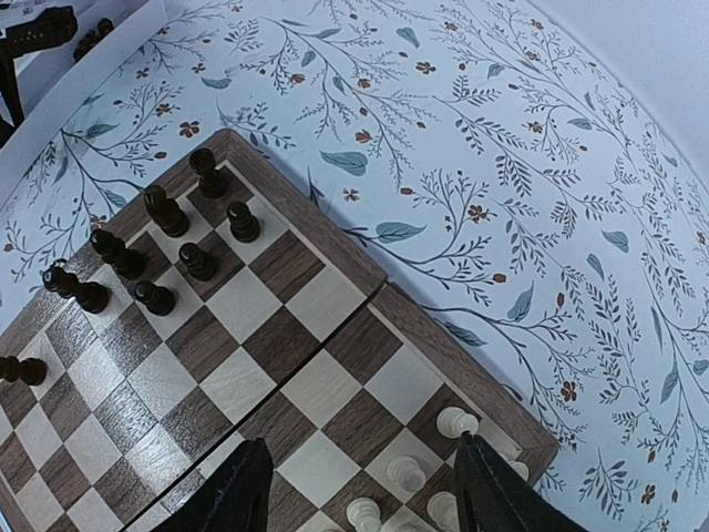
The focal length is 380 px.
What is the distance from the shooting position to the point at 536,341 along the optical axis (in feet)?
0.735

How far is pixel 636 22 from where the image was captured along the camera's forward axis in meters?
0.289

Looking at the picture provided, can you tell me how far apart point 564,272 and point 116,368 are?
291mm

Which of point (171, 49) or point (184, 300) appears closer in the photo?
point (184, 300)

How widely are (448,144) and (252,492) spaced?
0.254 meters

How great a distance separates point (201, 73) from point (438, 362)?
282 millimetres

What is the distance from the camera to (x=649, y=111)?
333mm

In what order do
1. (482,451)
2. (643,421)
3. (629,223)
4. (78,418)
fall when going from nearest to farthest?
(482,451) < (78,418) < (643,421) < (629,223)

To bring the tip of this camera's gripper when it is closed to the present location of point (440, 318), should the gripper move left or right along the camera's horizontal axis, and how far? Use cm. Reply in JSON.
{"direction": "right", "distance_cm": 4.9}

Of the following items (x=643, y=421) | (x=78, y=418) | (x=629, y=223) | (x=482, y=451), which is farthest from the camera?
(x=629, y=223)

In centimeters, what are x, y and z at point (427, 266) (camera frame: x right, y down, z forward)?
(4.4, 0.2, 23.3)

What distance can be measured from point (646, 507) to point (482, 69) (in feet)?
1.304

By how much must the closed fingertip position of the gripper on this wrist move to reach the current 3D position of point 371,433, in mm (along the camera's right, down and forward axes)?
(6, 32, 81)

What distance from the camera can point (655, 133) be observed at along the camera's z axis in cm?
31.3

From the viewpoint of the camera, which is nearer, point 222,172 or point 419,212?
point 222,172

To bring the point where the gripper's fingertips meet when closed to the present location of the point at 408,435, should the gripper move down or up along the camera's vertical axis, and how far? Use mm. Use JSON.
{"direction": "down", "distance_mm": 34}

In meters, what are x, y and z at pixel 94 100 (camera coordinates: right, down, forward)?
(-0.228, -0.142, 0.254)

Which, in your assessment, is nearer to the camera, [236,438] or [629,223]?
[236,438]

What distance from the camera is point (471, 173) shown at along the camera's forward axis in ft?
0.852

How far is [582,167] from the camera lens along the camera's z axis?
0.277 m

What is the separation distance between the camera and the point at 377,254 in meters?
0.232

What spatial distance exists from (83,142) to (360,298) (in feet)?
0.835

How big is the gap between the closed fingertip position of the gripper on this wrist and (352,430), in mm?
86

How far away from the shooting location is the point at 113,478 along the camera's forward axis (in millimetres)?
150

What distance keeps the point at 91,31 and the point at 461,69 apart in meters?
0.372

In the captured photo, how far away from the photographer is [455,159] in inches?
10.33

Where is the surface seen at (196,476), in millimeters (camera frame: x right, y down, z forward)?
(-80, 107, 157)
